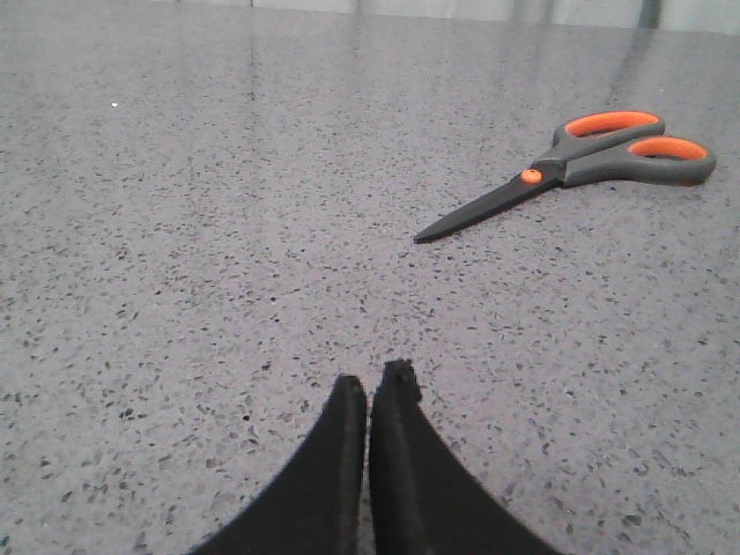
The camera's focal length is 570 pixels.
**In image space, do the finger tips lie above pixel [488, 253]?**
No.

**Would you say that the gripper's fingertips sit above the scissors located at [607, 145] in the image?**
No.

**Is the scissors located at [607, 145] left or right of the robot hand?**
My answer: right.

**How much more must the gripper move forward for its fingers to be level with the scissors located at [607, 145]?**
22.0 cm ahead.

